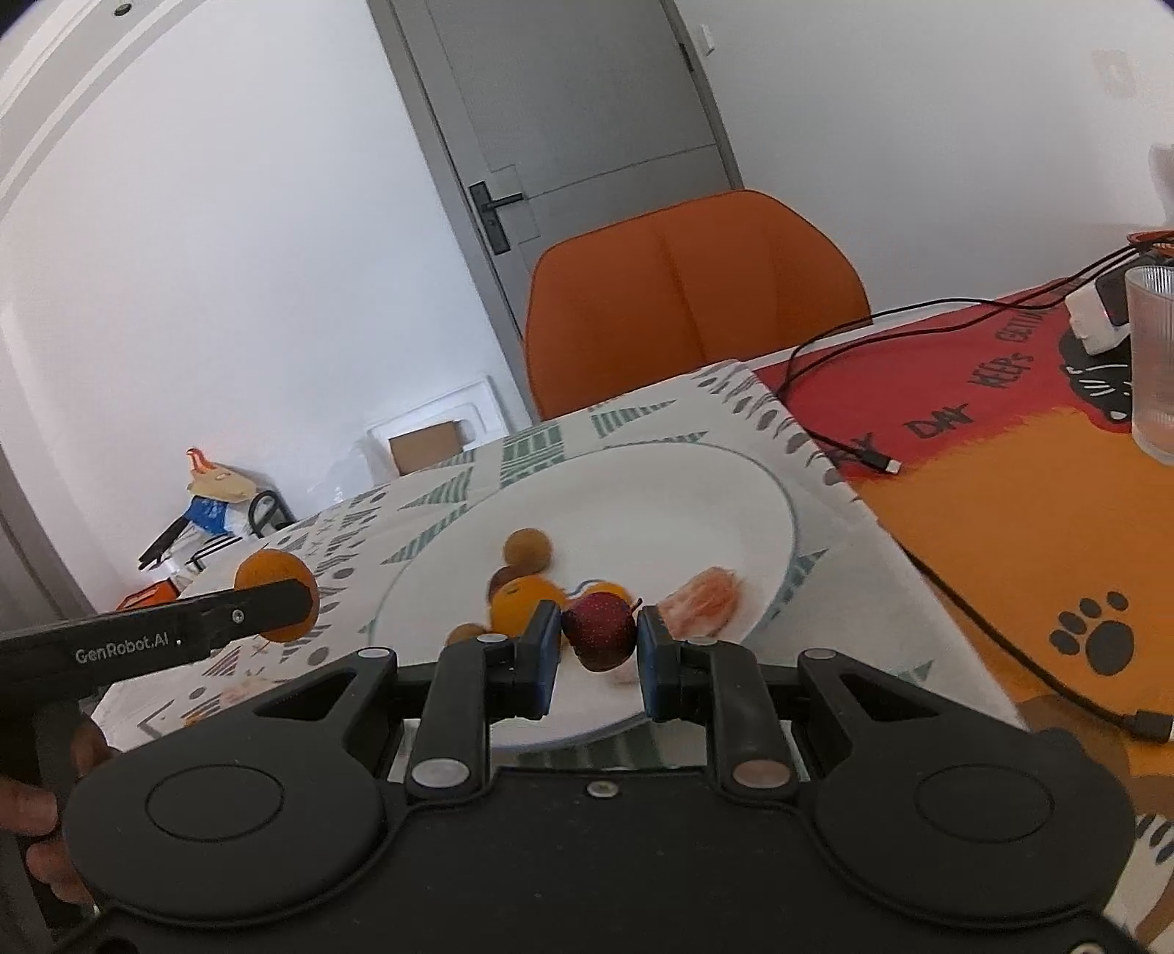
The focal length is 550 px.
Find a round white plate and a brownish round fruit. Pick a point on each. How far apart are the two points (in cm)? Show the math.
Round white plate: at (642, 518), depth: about 29.8 cm
Brownish round fruit: at (527, 548), depth: about 29.5 cm
Offset across the image: about 6.4 cm
Depth offset = 29.8 - 29.5 = 0.3 cm
Total distance = sqrt(offset across the image^2 + depth offset^2) = sqrt(6.4^2 + 0.3^2) = 6.4 cm
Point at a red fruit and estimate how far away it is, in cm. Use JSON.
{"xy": [596, 624], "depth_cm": 12.8}
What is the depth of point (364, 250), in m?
1.478
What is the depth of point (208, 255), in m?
1.392
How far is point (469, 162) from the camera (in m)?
1.396
